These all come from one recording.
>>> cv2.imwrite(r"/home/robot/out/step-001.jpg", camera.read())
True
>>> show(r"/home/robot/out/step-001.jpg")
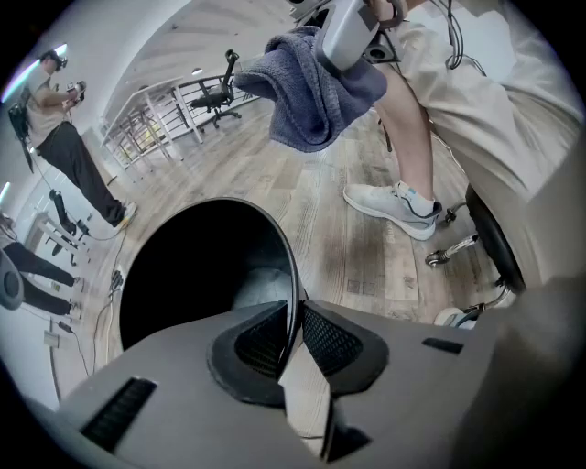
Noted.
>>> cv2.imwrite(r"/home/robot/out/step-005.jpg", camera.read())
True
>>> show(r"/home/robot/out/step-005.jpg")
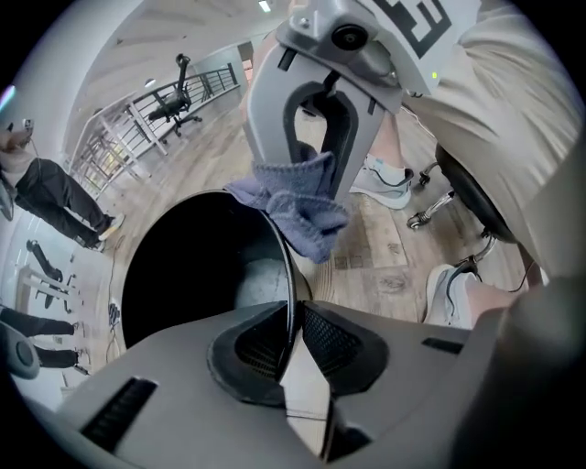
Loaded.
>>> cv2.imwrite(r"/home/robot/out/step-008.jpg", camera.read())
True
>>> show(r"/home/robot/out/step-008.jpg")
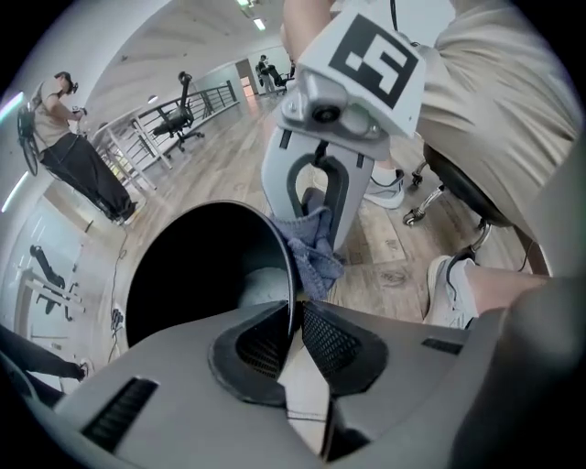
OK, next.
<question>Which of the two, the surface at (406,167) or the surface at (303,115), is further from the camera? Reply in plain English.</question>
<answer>Farther: the surface at (406,167)</answer>
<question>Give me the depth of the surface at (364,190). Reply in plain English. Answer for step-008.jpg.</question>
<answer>11.7 centimetres, roughly.</answer>
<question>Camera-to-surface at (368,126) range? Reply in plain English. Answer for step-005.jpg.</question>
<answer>The depth is 8.0 centimetres.</answer>
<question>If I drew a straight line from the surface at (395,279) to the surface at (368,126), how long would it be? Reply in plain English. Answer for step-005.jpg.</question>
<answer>I get 34.3 centimetres.</answer>
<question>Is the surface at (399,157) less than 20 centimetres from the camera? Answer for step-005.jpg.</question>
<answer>no</answer>
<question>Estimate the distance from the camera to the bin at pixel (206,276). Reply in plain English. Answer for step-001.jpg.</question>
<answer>Maybe 18.7 centimetres.</answer>
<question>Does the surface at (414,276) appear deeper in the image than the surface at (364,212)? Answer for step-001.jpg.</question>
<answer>no</answer>
